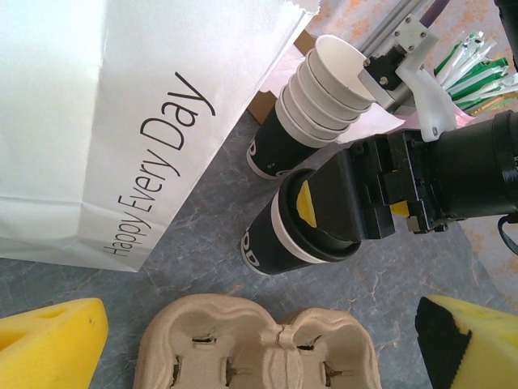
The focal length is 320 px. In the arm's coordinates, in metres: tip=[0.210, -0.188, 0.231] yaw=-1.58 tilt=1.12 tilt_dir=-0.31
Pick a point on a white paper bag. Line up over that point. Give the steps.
White paper bag: at (125, 93)
Going straight down, the gripper lands at: (120, 371)
Gap right in the picture ≈ -0.053 m
Gap up in the picture ≈ 0.081 m
Picture right, in the arm's axes = (cos(yaw), sin(yaw)) = (cos(-1.58), sin(-1.58)) = (-0.009, -1.000)
Picture up, in the arm's axes = (-sin(yaw), cos(yaw)) = (1.000, -0.009)
Move = gap right × picture right + gap up × picture up = -0.053 × (-0.009, -1.000) + 0.081 × (1.000, -0.009) = (0.081, 0.052) m
Goal = tip + move = (0.210, -0.188) + (0.081, 0.052) = (0.291, -0.136) m
Length of the move = √(0.081² + 0.052²) = 0.096 m
Lined up to begin with (within 0.02 m)? 0.096 ≥ 0.02, so no
